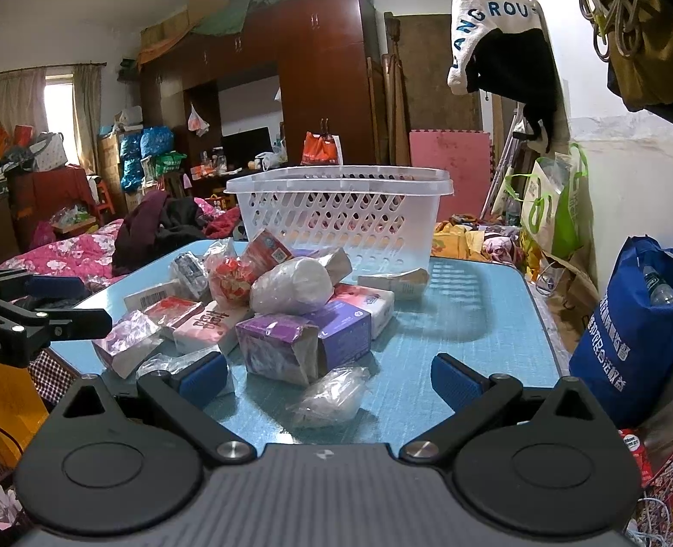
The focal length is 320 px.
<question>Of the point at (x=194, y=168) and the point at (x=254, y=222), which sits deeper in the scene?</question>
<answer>point at (x=194, y=168)</answer>
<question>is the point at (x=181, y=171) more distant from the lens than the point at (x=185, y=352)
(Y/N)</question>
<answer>Y</answer>
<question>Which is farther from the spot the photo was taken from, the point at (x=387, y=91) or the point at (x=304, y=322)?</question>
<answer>point at (x=387, y=91)</answer>
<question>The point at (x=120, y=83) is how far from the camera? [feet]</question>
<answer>9.3</answer>
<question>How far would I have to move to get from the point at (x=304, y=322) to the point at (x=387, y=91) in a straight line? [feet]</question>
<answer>9.3</answer>
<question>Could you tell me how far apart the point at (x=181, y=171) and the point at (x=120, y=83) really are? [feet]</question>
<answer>5.7</answer>
